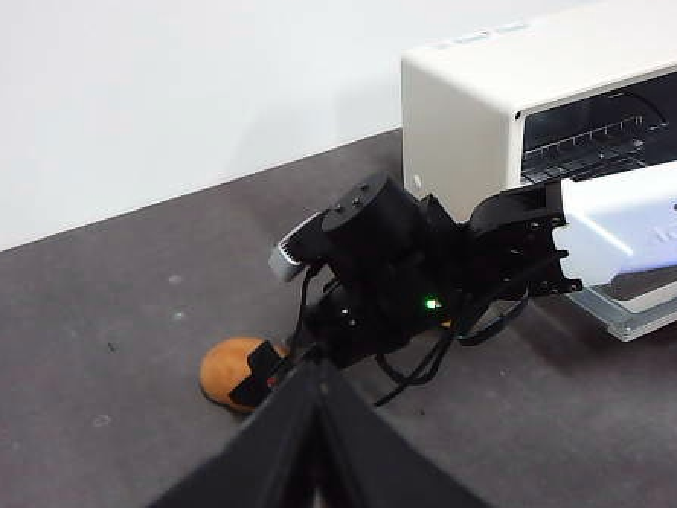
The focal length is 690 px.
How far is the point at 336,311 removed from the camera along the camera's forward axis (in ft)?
1.63

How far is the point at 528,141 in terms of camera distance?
0.85m

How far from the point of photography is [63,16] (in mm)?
786

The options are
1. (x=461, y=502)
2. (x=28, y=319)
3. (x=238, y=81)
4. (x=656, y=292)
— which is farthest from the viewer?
(x=238, y=81)

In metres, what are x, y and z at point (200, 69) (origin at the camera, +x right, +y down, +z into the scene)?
(-0.179, -0.240, 0.893)

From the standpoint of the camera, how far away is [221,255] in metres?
0.82

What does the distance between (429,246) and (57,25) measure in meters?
0.56

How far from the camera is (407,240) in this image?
457mm

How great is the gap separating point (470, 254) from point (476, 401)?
19.1 cm

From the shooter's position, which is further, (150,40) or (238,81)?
(238,81)

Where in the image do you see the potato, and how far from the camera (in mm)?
(229, 369), 590 mm

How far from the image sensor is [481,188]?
70.6 cm

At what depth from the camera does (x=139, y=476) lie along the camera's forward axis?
1.849 ft

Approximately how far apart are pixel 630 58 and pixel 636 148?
0.21 meters

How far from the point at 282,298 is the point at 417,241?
31.1cm

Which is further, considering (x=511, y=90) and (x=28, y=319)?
(x=28, y=319)

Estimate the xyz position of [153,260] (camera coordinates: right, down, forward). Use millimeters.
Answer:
(-223, 7, 828)

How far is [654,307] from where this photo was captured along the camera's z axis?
0.62 m
